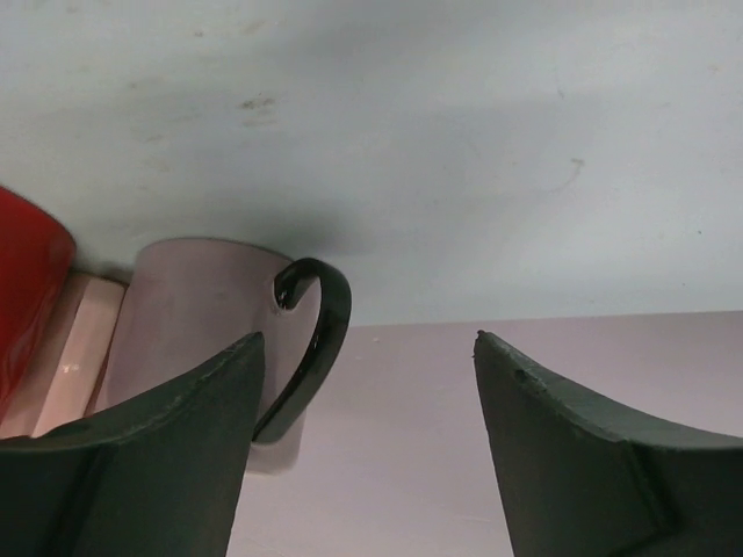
**Question:** Would the red mug near (37,246) be right of centre in a horizontally flipped copy of this image?
**Answer:** Yes.

**Question:** Hit the red mug near (37,246) sideways toward the nearest side edge of the frame. Which way is that, left or right?
**Answer:** Left.

